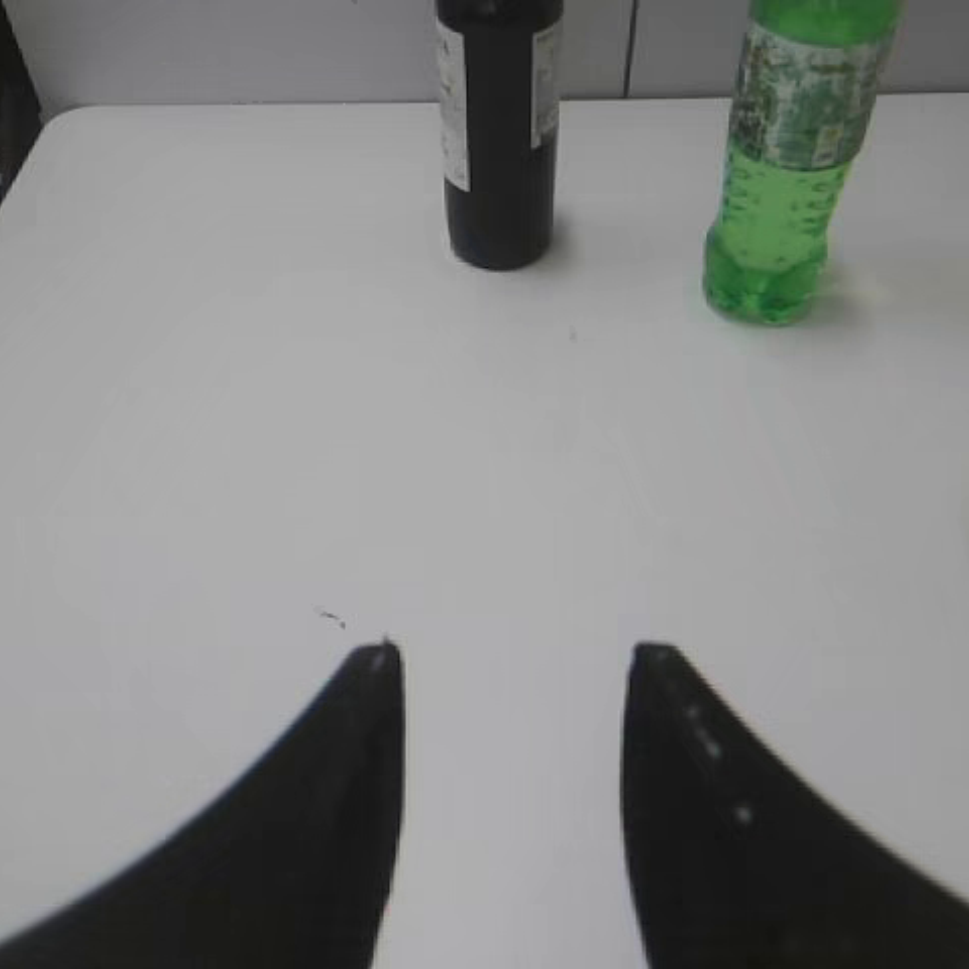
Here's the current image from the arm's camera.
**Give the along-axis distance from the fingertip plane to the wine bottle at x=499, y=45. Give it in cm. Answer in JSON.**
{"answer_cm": 38.2}

